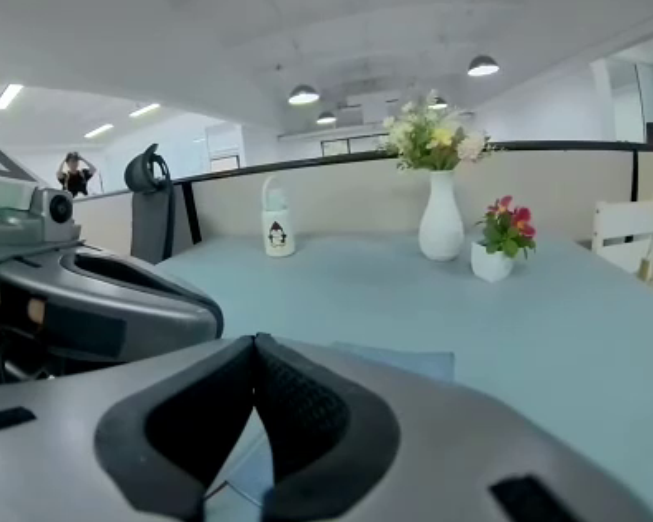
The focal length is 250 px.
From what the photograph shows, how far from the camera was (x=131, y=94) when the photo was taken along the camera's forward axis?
2.014 meters

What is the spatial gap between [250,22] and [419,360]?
450.6cm

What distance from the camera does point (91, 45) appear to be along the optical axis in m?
1.226

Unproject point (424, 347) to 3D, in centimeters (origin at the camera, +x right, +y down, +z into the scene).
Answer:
(13.1, 11.5, 33.7)

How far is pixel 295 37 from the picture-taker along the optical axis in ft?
10.555

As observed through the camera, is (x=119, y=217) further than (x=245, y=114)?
No

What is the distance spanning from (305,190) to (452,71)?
20.543 ft

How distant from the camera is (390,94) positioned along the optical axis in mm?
5551

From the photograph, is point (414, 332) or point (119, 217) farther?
point (119, 217)

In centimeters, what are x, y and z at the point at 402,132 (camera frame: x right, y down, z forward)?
(17.2, -26.1, 49.2)

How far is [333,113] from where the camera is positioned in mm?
5959

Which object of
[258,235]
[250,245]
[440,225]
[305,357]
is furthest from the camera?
[258,235]

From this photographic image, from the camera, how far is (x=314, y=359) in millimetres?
92

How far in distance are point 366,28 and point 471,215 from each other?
4596 mm

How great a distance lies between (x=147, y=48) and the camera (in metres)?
1.875

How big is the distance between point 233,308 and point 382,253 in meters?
0.395

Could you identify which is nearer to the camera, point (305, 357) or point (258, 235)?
point (305, 357)

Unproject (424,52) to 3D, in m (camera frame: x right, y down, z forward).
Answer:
(2.297, -4.114, 4.120)

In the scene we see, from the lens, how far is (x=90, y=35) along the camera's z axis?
114.1cm

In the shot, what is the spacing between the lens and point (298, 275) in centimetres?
56.7

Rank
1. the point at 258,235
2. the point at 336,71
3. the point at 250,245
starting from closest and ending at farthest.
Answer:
1. the point at 250,245
2. the point at 258,235
3. the point at 336,71

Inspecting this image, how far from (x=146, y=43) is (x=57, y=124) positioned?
326.2 cm

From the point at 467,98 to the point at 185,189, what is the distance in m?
6.525
